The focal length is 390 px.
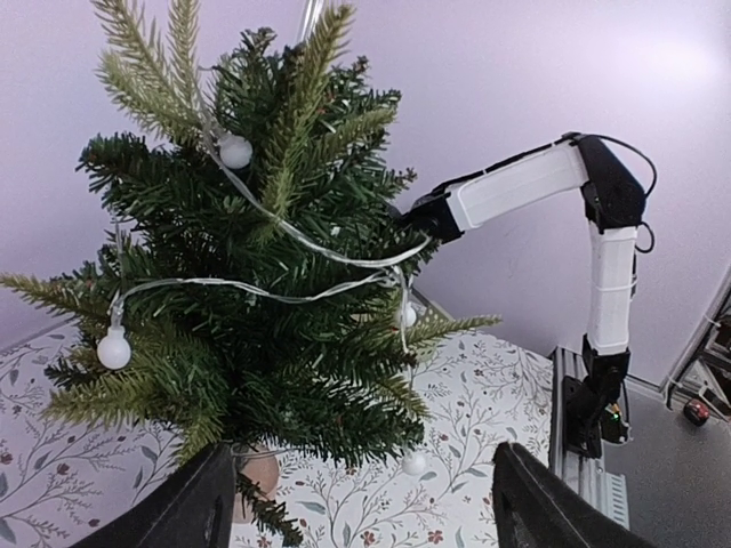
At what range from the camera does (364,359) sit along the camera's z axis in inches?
8.16

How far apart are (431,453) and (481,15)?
75.9 cm

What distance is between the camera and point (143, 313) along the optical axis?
159mm

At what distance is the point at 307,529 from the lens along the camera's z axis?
1.063ft

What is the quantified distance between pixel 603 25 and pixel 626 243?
445mm

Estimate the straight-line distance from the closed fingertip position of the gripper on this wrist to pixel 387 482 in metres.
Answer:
0.362

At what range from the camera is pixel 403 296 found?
0.219 m

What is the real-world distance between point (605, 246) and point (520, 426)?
29.1 cm

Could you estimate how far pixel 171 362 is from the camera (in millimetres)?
158

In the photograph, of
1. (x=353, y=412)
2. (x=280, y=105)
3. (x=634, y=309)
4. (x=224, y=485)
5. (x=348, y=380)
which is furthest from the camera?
(x=634, y=309)

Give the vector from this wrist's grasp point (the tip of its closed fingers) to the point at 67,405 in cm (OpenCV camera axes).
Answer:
(-9.6, -0.7, 0.3)

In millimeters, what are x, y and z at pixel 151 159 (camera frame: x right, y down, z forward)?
(-100, -52, 162)

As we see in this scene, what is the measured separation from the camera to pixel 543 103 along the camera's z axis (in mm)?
632

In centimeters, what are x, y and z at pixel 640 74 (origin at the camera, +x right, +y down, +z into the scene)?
(51.3, -35.8, 53.0)

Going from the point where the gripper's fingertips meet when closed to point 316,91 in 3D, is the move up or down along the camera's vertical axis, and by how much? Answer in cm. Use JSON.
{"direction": "up", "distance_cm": 11.7}

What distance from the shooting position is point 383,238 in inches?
8.85

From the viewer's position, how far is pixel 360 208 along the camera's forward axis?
0.691 ft

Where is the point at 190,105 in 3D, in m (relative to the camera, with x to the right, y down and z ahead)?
(-0.077, -0.073, 0.153)

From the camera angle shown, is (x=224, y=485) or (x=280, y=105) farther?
(x=280, y=105)

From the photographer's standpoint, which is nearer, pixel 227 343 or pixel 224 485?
pixel 224 485

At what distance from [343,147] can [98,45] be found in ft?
1.575

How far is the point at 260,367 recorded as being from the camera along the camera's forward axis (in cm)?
22.6

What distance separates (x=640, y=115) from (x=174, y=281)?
77.3 centimetres

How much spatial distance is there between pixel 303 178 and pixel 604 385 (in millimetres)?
547

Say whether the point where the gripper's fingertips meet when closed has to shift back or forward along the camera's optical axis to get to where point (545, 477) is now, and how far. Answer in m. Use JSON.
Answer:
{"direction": "back", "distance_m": 0.023}

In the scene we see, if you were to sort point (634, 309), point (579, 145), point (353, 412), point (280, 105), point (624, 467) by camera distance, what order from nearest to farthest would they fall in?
1. point (280, 105)
2. point (353, 412)
3. point (579, 145)
4. point (624, 467)
5. point (634, 309)
